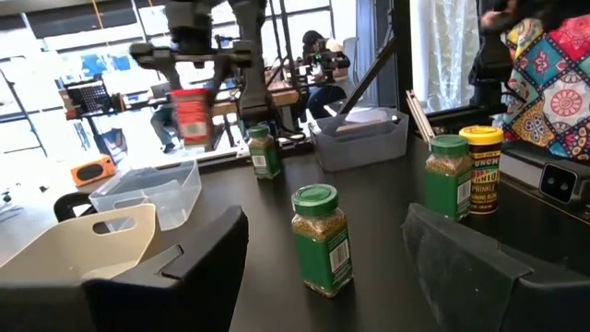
Turning the photo upside down by flipping it top to bottom, on which side would the black worktop @ (387, 203) appear, left or right?
Answer:
right
Which half of the photo could you skip when looking for the red boxy spice container @ (192, 116), right or left?
Answer:
right
